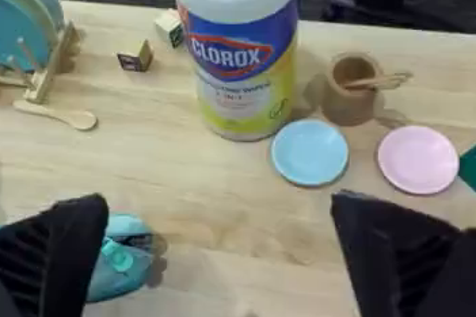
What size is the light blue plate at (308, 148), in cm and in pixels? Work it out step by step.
Actual size ~ 7.9 cm
Edge pixels: (271, 153), (347, 153)
Size in the image = 347 - 271 = 76 px
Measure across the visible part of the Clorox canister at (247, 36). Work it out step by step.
Actual size ~ 9.6 cm
Edge pixels: (186, 36), (296, 36)
Size in the image = 296 - 186 = 110 px
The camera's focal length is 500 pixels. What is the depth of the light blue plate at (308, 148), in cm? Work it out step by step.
Distance from the camera = focal length * actual size / size in the image = 500 * 7.9 / 76 = 52.0 cm
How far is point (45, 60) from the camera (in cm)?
59.5
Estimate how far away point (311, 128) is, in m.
0.538
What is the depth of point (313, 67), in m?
0.593
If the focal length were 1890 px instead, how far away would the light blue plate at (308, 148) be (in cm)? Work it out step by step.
Distance from the camera = focal length * actual size / size in the image = 1890 * 7.9 / 76 = 196.5 cm
